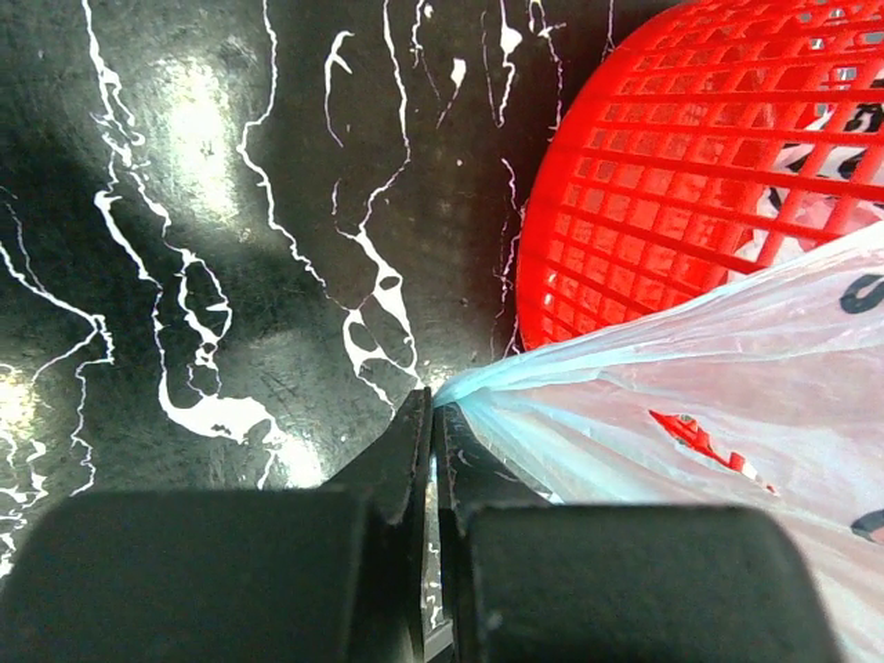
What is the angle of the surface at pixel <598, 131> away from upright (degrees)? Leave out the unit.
5
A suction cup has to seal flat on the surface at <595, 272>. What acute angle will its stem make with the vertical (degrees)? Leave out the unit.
86
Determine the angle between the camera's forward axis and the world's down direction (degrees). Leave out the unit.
44
